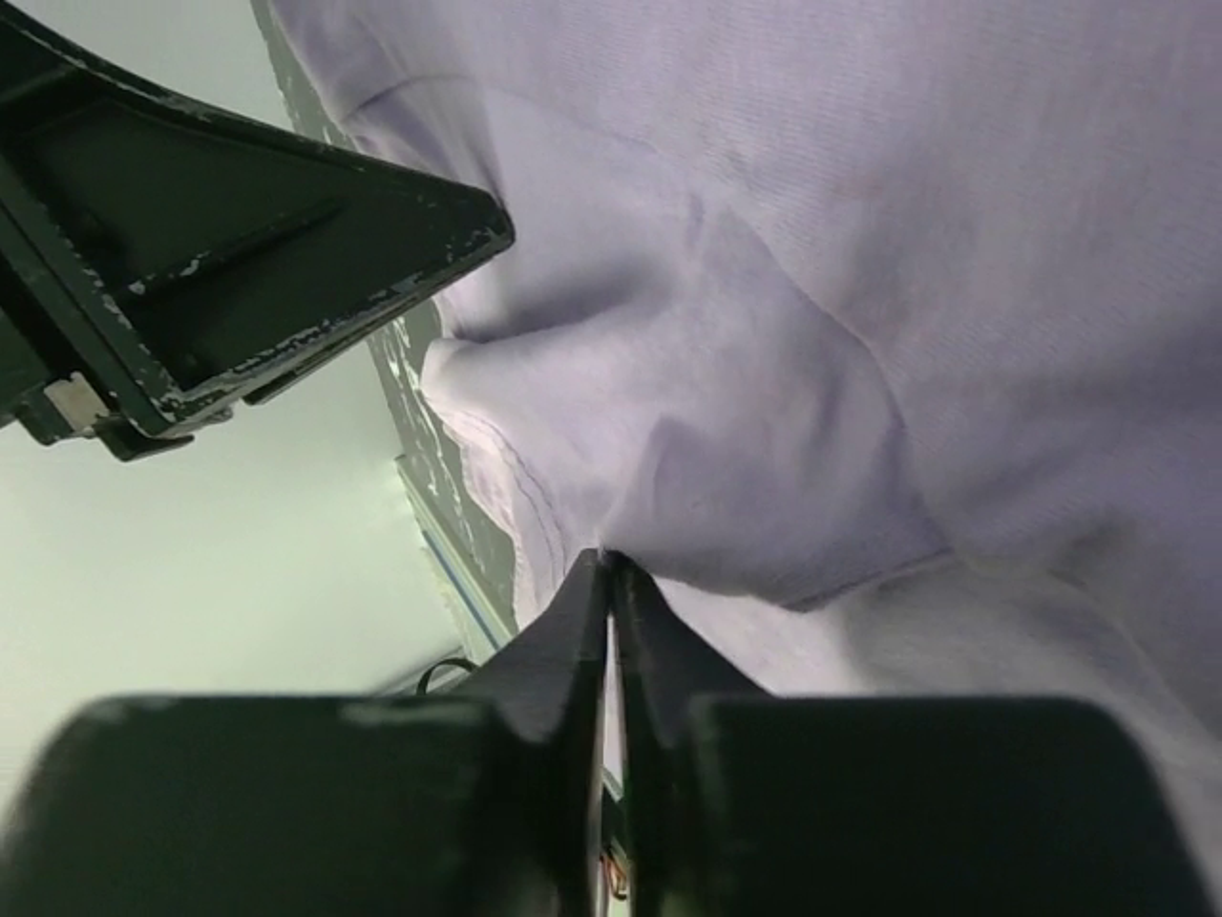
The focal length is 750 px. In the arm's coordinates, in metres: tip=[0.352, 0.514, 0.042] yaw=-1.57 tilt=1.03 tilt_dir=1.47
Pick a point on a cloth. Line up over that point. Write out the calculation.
Cloth: pixel (842, 339)
Spot straight below the gripper: (663, 538)
Error right in the image ≈ 0.027 m
Error up in the image ≈ 0.063 m
Image right, in the arm's axes = (cos(yaw), sin(yaw)) = (cos(-1.57), sin(-1.57)) = (0.001, -1.000)
Image up, in the arm's axes = (-sin(yaw), cos(yaw)) = (1.000, 0.001)
Move = error right × image right + error up × image up = 0.027 × (0.001, -1.000) + 0.063 × (1.000, 0.001) = (0.063, -0.027) m
New position = tip + move = (0.352, 0.514) + (0.063, -0.027) = (0.415, 0.487) m
Distance to move = √(0.063² + (-0.027)²) = 0.069 m
Lined up before moving (within 0.02 m)? 0.069 ≥ 0.02, so no
